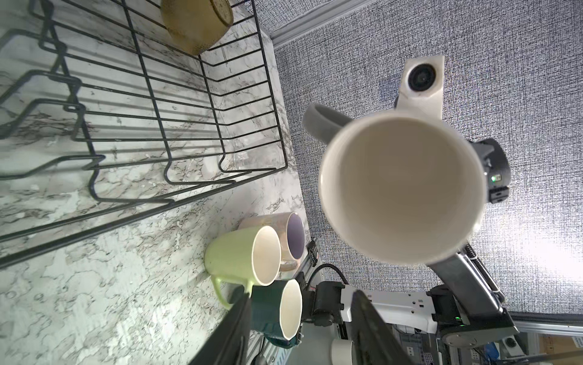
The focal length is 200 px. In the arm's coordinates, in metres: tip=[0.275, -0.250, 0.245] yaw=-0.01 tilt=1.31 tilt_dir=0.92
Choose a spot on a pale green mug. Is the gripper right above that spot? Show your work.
Pale green mug: pixel (243, 254)
Going straight down, the gripper lands at: (297, 305)
Offset right in the picture: about 0.144 m, after correcting for the viewing angle (in raw pixels, the point is left of the landing spot)
Offset up in the picture: about 0.046 m
Picture right, in the arm's axes = (cos(yaw), sin(yaw)) = (cos(-0.01), sin(-0.01)) = (1.000, -0.010)
Picture up, in the arm's axes = (-sin(yaw), cos(yaw)) = (0.010, 1.000)
Move = offset right * picture right + offset up * picture up = 0.144 * (1.000, -0.010) + 0.046 * (0.010, 1.000) = (0.144, 0.045) m
Goal = tip + move = (0.275, -0.250) + (0.144, 0.045) = (0.419, -0.205) m
Length of the move = sqrt(0.144^2 + 0.045^2) = 0.151 m
Lined up (within 0.02 m)? 0.151 >= 0.02, so no
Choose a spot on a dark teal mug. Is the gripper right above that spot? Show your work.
Dark teal mug: pixel (276, 299)
Going straight down, the gripper lands at: (297, 305)
Offset right in the picture: about 0.214 m, after correcting for the viewing angle (in raw pixels, the point is left of the landing spot)
Offset up in the picture: about -0.011 m, after correcting for the viewing angle (in raw pixels, the point is above the landing spot)
Picture right, in the arm's axes = (cos(yaw), sin(yaw)) = (cos(-0.01), sin(-0.01)) = (1.000, -0.010)
Picture up, in the arm's axes = (-sin(yaw), cos(yaw)) = (0.010, 1.000)
Move = offset right * picture right + offset up * picture up = 0.214 * (1.000, -0.010) + (-0.011) * (0.010, 1.000) = (0.214, -0.013) m
Goal = tip + move = (0.275, -0.250) + (0.214, -0.013) = (0.489, -0.263) m
Length of the move = sqrt(0.214^2 + (-0.013)^2) = 0.214 m
Lined up (within 0.02 m)? 0.214 >= 0.02, so no
